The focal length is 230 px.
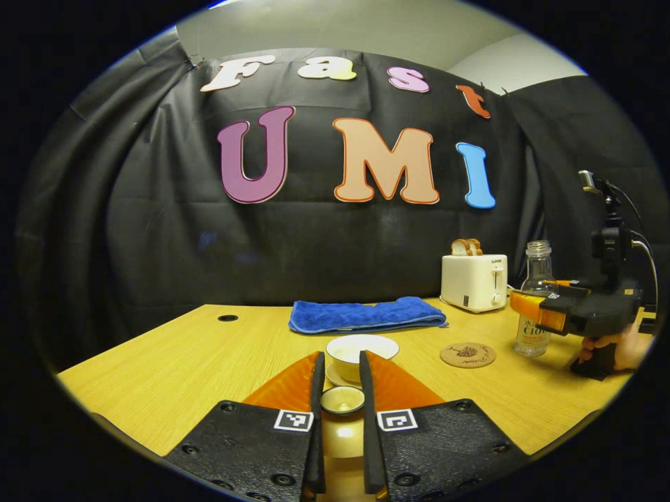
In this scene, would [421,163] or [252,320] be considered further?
[421,163]

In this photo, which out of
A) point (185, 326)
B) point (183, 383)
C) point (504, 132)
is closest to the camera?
point (183, 383)

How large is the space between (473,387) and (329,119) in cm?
80.0

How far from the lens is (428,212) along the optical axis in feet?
2.096

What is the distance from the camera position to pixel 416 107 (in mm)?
625

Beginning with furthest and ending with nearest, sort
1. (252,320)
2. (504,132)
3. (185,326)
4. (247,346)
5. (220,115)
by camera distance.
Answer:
(504,132)
(220,115)
(252,320)
(185,326)
(247,346)

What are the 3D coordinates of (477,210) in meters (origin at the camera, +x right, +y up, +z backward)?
(0.494, 0.163, -0.652)

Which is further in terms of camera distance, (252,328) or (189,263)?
(189,263)

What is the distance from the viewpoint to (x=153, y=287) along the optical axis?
52.0 cm

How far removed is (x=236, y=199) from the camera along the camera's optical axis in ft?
1.943

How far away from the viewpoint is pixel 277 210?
60.6cm

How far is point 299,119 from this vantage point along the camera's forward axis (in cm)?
58.7

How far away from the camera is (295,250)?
0.618 meters

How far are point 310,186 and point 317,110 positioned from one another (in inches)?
12.34

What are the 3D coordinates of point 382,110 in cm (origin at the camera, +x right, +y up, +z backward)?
(15.6, 54.9, -61.2)

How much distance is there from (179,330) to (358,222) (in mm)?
559

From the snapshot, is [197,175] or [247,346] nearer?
[247,346]

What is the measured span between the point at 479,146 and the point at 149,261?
4.101ft

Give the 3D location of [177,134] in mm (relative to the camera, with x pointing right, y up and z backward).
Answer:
(-560, 470, -538)

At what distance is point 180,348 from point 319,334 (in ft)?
0.894

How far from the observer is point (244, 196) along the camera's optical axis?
58.6cm

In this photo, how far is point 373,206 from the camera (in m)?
0.622

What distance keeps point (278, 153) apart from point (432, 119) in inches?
22.92
